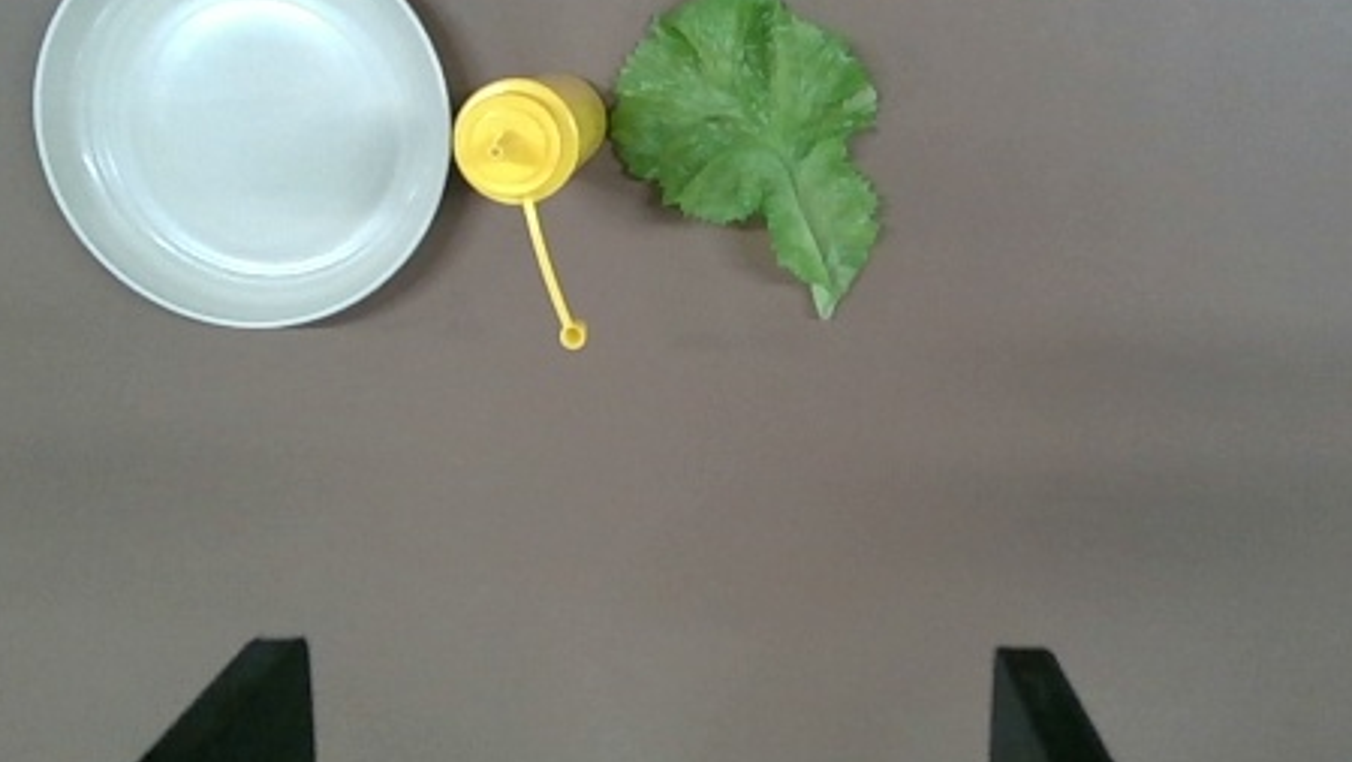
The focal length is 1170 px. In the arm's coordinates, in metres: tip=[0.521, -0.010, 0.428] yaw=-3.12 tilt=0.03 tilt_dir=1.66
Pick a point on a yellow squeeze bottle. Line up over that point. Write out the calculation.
Yellow squeeze bottle: at (528, 137)
Spot straight below the gripper: (707, 238)
Offset right in the picture: about -0.062 m
Offset up in the picture: about 0.061 m
Picture right, in the arm's axes = (cos(yaw), sin(yaw)) = (cos(-3.12), sin(-3.12)) = (-1.000, -0.022)
Picture up, in the arm's axes = (-sin(yaw), cos(yaw)) = (0.022, -1.000)
Move = offset right * picture right + offset up * picture up = -0.062 * (-1.000, -0.022) + 0.061 * (0.022, -1.000) = (0.063, -0.060) m
New position = tip + move = (0.521, -0.010) + (0.063, -0.060) = (0.584, -0.070) m
Length of the move = sqrt(0.063^2 + (-0.060)^2) = 0.087 m
Lined up to begin with (within 0.02 m)? 0.087 >= 0.02, so no
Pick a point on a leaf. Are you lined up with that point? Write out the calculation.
Leaf: at (742, 106)
Spot straight below the gripper: (707, 238)
Offset right in the picture: about 0.018 m
Offset up in the picture: about 0.067 m
Picture right, in the arm's axes = (cos(yaw), sin(yaw)) = (cos(-3.12), sin(-3.12)) = (-1.000, -0.022)
Picture up, in the arm's axes = (-sin(yaw), cos(yaw)) = (0.022, -1.000)
Move = offset right * picture right + offset up * picture up = 0.018 * (-1.000, -0.022) + 0.067 * (0.022, -1.000) = (-0.017, -0.067) m
New position = tip + move = (0.521, -0.010) + (-0.017, -0.067) = (0.504, -0.077) m
Length of the move = sqrt((-0.017)^2 + (-0.067)^2) = 0.069 m
Lined up (within 0.02 m)? 0.069 >= 0.02, so no
